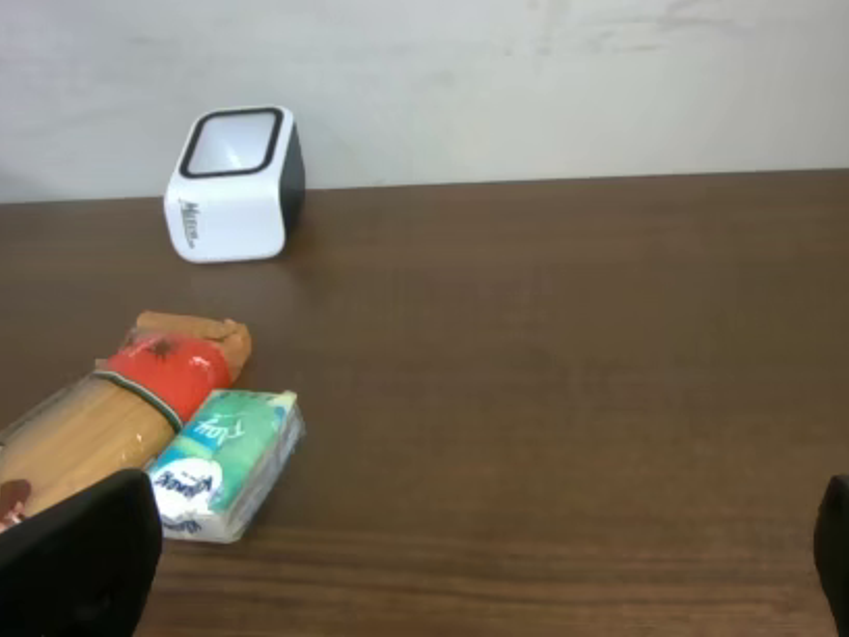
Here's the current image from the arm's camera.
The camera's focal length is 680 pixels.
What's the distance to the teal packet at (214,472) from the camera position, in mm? It's roughly 299 mm from the lens.
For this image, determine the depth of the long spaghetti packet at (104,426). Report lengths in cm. About 32.5 cm.
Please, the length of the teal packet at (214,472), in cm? About 7.7 cm.
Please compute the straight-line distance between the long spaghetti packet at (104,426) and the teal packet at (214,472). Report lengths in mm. I'd say 71 mm.
